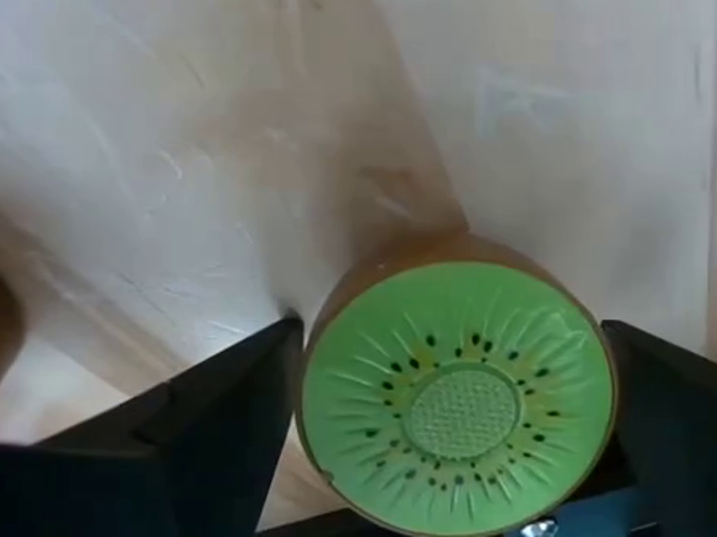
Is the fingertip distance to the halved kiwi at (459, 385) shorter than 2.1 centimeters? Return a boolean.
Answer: false
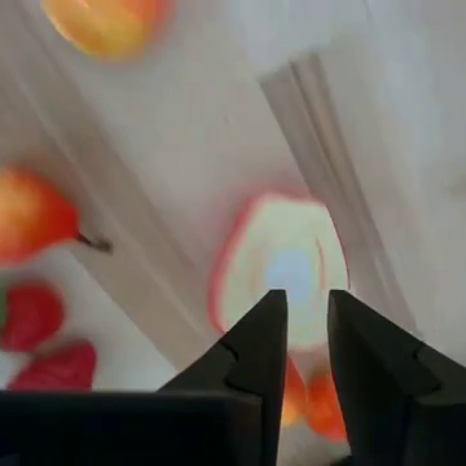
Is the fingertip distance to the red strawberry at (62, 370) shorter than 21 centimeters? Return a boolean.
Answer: true
